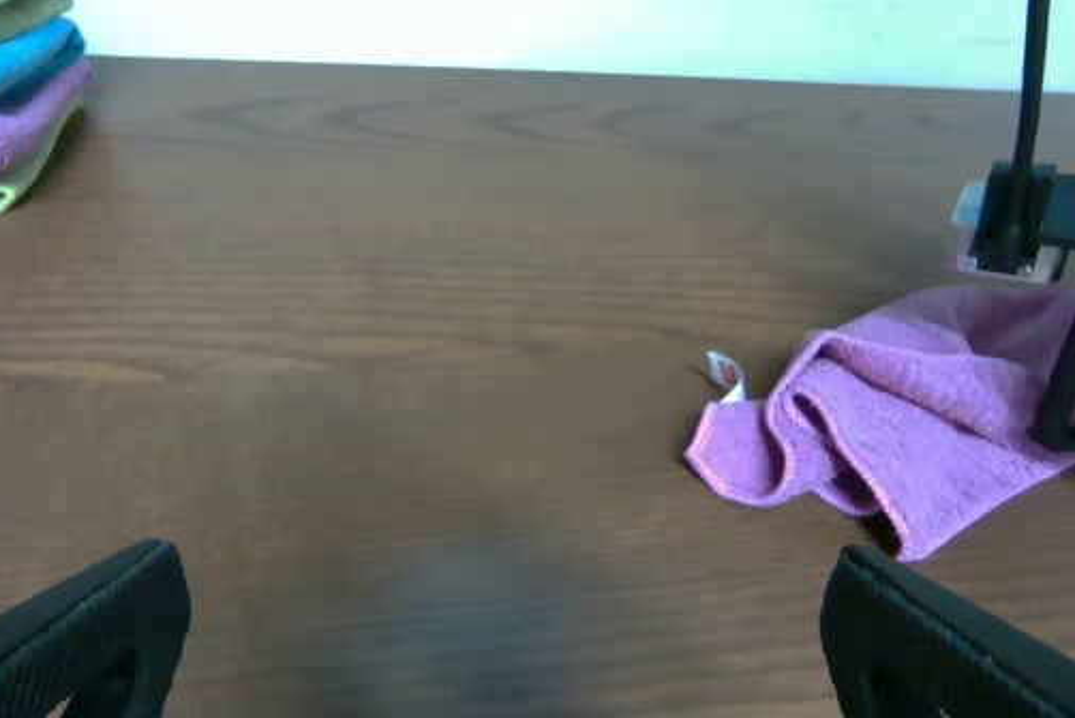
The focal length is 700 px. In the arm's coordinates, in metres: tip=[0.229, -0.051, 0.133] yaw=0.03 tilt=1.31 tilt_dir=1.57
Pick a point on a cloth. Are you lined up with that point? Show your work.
Cloth: pixel (887, 429)
Going straight down, the gripper lands: below the picture
Offset right in the picture ≈ 0.194 m
Offset up in the picture ≈ 0.158 m
Picture right, in the arm's axes = (cos(yaw), sin(yaw)) = (cos(0.03), sin(0.03)) = (1.000, 0.030)
Picture up, in the arm's axes = (-sin(yaw), cos(yaw)) = (-0.030, 1.000)
Move = offset right · picture right + offset up · picture up = 0.194 · (1.000, 0.030) + 0.158 · (-0.030, 1.000) = (0.189, 0.164) m
Goal = tip + move = (0.229, -0.051) + (0.189, 0.164) = (0.418, 0.113) m
Distance to move = √(0.189² + 0.164²) = 0.250 m
Lined up (within 0.02 m)? 0.250 ≥ 0.02, so no
